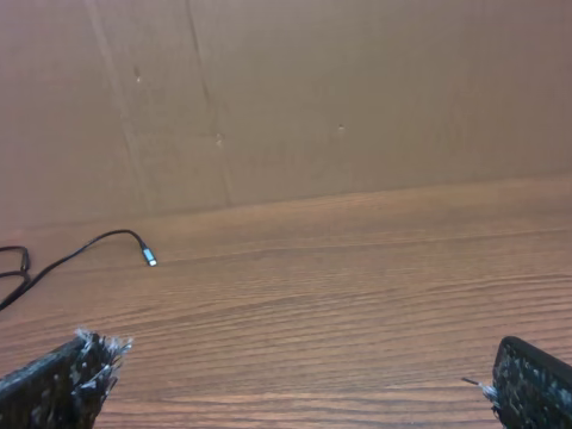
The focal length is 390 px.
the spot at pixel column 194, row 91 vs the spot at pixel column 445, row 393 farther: the spot at pixel column 194, row 91
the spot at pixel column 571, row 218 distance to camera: 0.46 m
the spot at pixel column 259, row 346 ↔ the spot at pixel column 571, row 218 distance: 0.41 m
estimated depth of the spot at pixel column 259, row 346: 0.36 m
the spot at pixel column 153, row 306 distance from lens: 0.44 m
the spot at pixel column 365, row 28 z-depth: 0.52 m
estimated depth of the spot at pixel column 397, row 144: 0.59 m
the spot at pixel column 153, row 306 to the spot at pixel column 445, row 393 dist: 0.31 m
